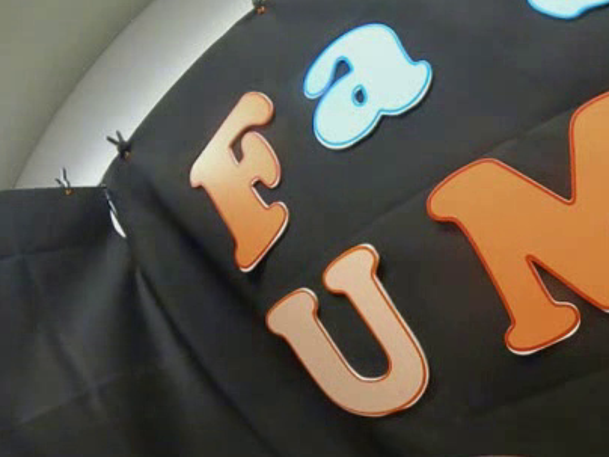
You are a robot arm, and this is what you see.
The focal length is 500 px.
### How big is the depth gap between the surface at x=110, y=219 and the surface at x=564, y=401? Give it in millimetres. Format: JSON
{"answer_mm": 693}

### How big is the depth gap between the surface at x=249, y=389 and the surface at x=367, y=436? Give it in millimetres. Format: JSON
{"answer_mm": 147}

### How far do you reckon the surface at x=199, y=68 is from the surface at x=186, y=202? Give it in millimetres. Format: JSON
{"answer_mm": 359}

### Which is the more distant of the surface at x=199, y=68 and the surface at x=569, y=148? Format: JSON
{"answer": "surface at x=199, y=68"}

